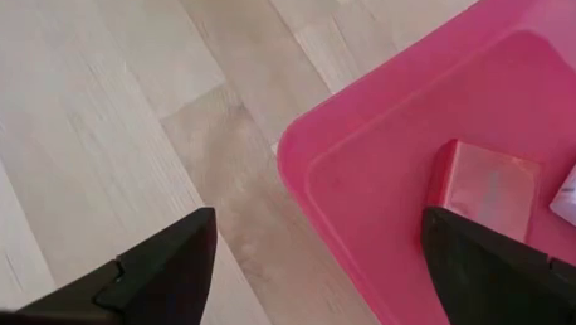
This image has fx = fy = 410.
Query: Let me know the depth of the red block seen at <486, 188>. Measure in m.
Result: Roughly 0.195 m.
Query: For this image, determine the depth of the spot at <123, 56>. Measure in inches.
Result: Around 9.8 in.
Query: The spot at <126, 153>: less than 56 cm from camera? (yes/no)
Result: Yes
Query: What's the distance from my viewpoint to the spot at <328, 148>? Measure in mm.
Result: 230 mm.
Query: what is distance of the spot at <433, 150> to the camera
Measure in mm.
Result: 228 mm or so.
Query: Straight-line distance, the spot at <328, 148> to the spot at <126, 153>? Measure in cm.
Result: Just about 11.7 cm.
